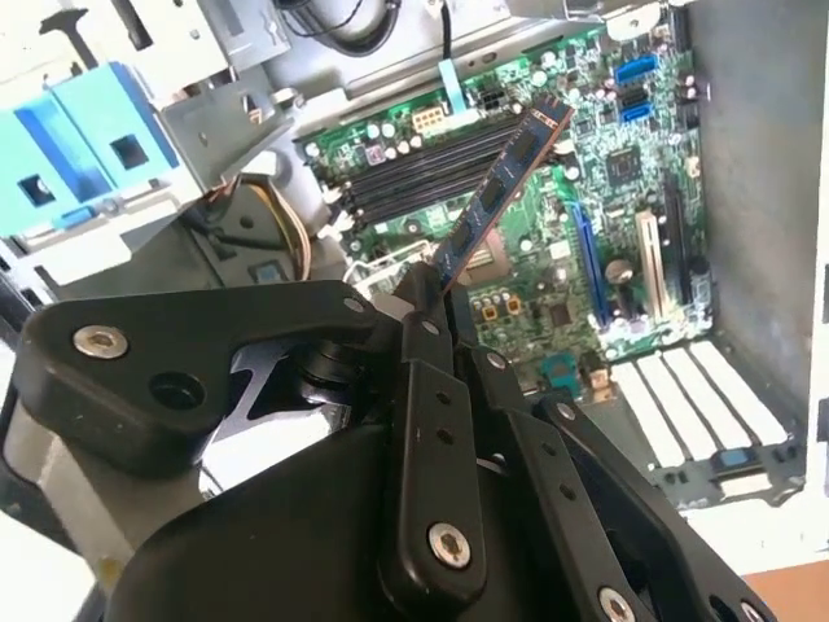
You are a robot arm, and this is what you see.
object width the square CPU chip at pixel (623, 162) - 2 centimeters
